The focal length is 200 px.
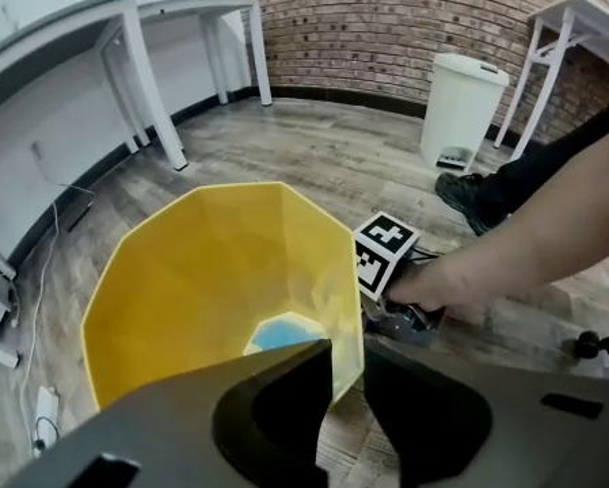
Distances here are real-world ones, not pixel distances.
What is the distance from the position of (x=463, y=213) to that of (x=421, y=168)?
266 millimetres

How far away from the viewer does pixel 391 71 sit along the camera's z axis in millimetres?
920

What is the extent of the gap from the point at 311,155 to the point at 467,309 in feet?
2.470

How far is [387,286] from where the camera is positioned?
0.800 feet

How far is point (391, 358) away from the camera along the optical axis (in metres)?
0.074

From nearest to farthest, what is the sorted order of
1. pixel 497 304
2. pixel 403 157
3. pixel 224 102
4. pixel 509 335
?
pixel 509 335, pixel 497 304, pixel 403 157, pixel 224 102

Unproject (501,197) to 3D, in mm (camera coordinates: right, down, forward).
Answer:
(443, -110, 327)

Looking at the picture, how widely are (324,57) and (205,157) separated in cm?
101.4

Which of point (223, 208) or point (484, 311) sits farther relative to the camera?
point (484, 311)

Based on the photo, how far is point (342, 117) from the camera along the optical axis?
1.054 meters

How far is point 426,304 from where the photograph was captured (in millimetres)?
218

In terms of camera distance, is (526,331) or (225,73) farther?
(225,73)

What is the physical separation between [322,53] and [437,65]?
3.052 ft

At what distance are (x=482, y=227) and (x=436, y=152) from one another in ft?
1.228

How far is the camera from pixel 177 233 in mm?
189

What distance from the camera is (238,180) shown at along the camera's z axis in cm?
73.5

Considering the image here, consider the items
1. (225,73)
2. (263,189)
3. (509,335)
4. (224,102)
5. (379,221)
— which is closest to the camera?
(263,189)

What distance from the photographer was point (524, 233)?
11.4 cm

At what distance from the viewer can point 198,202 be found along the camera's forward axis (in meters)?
0.185

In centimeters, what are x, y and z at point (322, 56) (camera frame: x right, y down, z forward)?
(5.7, -124.6, 107.1)

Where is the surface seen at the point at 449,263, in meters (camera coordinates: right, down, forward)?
(0.154, 0.022, 0.183)

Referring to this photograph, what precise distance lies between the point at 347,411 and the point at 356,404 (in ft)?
0.059

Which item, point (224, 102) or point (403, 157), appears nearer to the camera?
point (403, 157)
